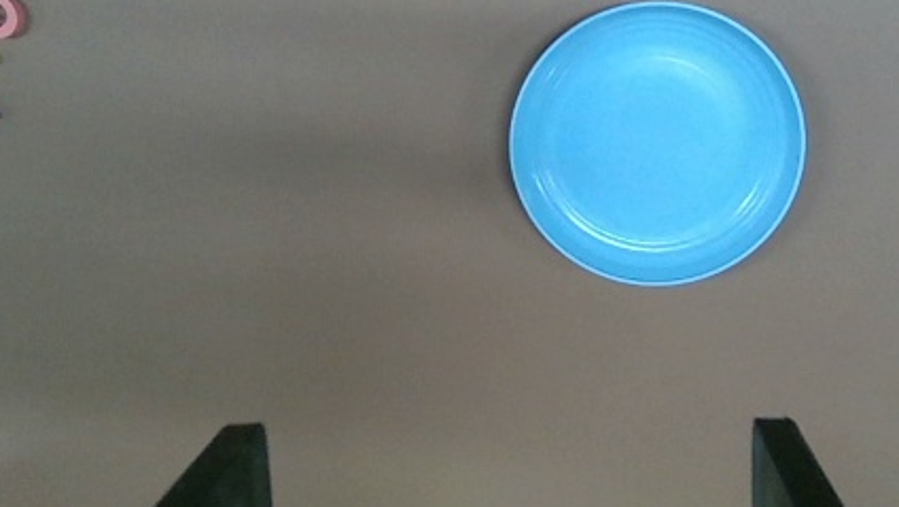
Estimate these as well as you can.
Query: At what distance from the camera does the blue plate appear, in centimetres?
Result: 56.4 centimeters
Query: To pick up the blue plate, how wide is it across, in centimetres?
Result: 19.6 centimeters
